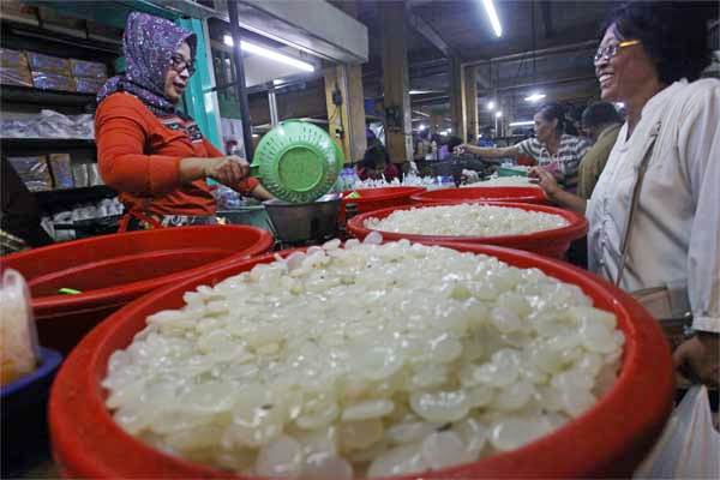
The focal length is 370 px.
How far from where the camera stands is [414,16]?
710 centimetres

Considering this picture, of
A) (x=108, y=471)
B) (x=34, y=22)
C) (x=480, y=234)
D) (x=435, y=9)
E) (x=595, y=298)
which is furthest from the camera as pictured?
(x=435, y=9)

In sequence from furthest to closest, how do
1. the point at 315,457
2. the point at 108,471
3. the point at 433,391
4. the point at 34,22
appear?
the point at 34,22 → the point at 433,391 → the point at 315,457 → the point at 108,471

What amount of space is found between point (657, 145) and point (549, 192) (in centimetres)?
65

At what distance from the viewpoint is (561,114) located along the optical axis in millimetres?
4074

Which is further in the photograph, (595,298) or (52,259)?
(52,259)

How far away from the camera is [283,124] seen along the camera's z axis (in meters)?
1.40

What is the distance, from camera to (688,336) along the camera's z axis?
46.4 inches

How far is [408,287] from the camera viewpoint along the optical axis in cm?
73

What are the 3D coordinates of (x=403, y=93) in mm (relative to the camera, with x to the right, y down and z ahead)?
(742, -2491, 6320)

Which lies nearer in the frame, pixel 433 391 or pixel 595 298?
pixel 433 391

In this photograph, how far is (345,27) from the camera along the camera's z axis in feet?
16.7

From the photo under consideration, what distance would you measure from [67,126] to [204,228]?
354cm

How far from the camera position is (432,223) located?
4.67ft

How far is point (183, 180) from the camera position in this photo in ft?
4.70

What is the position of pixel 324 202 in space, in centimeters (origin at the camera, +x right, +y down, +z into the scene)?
(-13, -13, 133)

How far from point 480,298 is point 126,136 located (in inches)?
57.8

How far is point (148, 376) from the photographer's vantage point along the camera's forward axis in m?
0.52

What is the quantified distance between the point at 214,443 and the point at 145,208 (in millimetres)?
1455

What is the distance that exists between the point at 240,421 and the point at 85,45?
4872 mm

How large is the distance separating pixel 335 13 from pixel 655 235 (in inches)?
187

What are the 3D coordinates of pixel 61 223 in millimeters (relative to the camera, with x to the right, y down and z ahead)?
(-2735, -149, 3420)

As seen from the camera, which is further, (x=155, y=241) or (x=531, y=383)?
(x=155, y=241)
